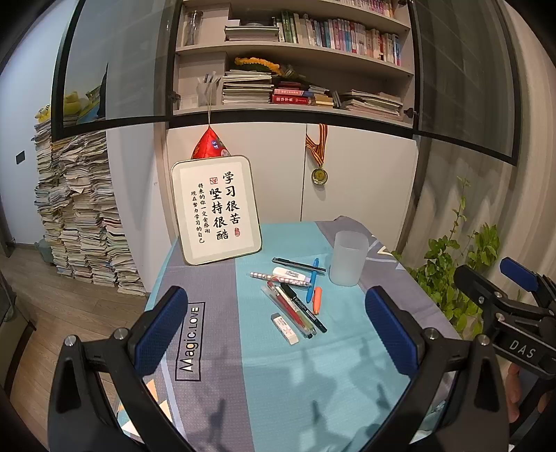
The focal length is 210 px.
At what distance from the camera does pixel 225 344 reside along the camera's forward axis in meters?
0.29

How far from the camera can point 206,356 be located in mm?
262

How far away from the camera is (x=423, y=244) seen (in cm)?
90.7

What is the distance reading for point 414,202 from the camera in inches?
35.13

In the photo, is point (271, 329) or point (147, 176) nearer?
point (271, 329)

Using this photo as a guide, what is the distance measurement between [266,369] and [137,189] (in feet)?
2.42

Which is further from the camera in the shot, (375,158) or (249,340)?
(375,158)

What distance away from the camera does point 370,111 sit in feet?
2.59

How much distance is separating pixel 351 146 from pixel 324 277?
54.8 cm

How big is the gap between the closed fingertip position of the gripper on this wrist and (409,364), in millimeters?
90

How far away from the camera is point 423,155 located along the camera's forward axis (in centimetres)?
78.0

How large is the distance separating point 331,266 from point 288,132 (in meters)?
0.51

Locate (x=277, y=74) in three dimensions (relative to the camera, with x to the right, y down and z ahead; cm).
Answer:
(-0.9, -61.9, 70.8)

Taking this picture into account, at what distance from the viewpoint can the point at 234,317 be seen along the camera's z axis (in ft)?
1.11

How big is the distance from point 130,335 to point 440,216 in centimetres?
110.0

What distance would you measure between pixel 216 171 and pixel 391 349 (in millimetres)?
479

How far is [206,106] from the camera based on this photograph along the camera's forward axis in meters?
0.64

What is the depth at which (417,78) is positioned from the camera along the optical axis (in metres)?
0.61

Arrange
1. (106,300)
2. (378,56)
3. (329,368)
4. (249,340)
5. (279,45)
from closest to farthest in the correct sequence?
(329,368), (249,340), (279,45), (378,56), (106,300)

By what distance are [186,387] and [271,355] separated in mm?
136

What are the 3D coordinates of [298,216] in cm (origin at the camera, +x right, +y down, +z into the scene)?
(7.7, -4.4, 86.1)

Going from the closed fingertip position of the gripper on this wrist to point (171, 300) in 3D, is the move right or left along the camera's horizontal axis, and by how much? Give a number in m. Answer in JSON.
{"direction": "left", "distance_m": 0.052}

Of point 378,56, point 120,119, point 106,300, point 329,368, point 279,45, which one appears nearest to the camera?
point 329,368

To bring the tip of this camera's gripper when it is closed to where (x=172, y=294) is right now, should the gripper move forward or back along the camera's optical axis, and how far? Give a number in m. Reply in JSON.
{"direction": "back", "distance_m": 0.037}

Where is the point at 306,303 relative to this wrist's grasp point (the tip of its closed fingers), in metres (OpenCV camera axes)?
(0.051, 0.107, 0.246)

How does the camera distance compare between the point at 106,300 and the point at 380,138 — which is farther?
the point at 106,300

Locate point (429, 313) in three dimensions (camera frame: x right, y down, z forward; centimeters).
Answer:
(30.2, 17.4, 32.3)
